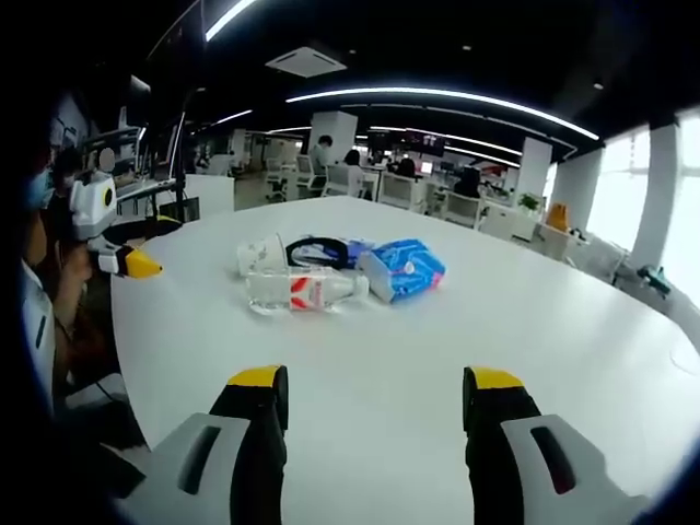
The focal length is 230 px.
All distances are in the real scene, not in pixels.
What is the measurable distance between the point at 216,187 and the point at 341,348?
7.204ft

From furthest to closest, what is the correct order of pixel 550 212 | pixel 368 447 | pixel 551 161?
pixel 551 161 > pixel 550 212 > pixel 368 447

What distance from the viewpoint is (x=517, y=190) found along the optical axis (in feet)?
15.69

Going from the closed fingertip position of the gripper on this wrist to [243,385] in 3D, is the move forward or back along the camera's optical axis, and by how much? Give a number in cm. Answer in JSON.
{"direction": "back", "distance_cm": 5.1}

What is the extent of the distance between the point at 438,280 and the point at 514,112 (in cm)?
533.2

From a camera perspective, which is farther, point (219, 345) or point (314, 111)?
point (314, 111)

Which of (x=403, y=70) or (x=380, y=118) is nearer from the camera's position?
(x=403, y=70)

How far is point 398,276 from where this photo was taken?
1.245 ft

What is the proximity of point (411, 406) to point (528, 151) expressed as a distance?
21.017 ft

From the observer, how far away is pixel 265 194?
15.023ft

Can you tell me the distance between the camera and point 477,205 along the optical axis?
2549 millimetres

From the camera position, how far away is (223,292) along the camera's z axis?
33.1cm

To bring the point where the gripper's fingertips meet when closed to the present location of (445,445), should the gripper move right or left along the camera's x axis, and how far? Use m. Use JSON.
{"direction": "right", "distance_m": 0.060}

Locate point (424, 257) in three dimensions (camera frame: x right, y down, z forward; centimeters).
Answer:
(9.6, -1.5, 41.6)

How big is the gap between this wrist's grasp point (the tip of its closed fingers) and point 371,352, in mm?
162

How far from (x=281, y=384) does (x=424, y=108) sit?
6.19 meters

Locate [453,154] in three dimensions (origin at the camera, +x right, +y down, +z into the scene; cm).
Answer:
(199.7, -273.0, 502.1)

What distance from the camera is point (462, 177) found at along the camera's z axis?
8.368 feet

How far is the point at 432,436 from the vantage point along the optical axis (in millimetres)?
177

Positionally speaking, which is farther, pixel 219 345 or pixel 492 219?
pixel 492 219

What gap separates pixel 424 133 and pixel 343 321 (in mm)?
3724

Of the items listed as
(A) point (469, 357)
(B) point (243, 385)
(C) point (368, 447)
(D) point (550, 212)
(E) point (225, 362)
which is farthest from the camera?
(D) point (550, 212)

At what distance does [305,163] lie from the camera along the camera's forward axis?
3.50 meters

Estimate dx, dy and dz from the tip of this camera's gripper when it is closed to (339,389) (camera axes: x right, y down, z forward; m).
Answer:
(-0.046, 0.077, 0.094)

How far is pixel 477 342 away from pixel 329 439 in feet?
0.83

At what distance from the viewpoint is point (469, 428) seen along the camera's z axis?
80 millimetres

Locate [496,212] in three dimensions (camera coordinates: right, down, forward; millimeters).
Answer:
(1775, -759, 2945)
